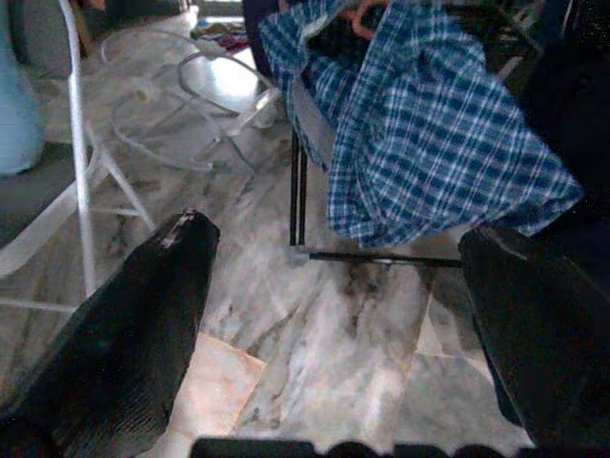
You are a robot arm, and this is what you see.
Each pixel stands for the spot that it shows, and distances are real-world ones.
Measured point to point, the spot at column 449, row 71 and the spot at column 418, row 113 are 1.6 inches apart.
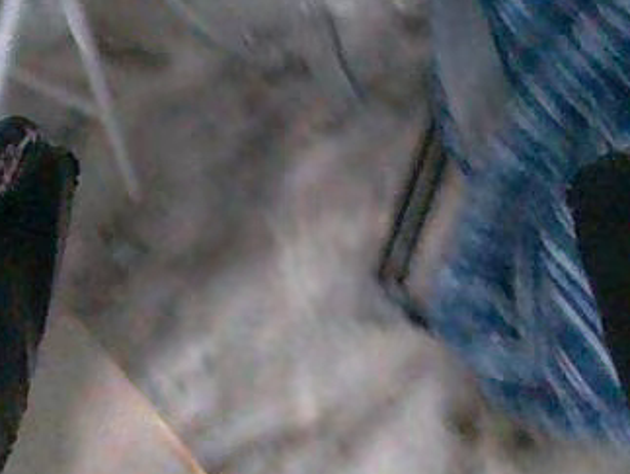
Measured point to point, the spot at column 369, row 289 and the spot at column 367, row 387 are 5.6 inches apart.
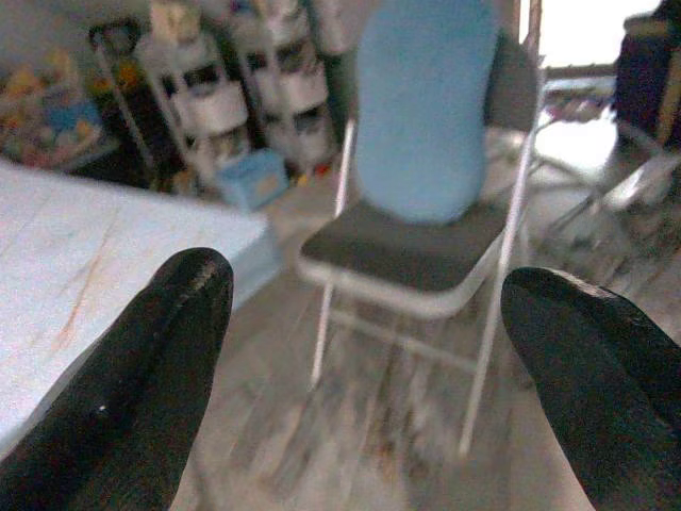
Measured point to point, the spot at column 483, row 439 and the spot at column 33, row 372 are 33.8 inches apart.
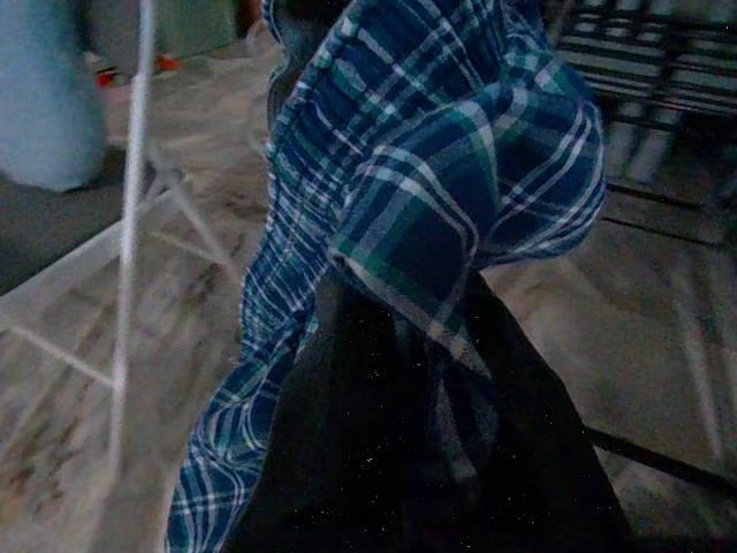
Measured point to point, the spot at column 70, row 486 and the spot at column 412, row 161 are 37.6 inches apart.
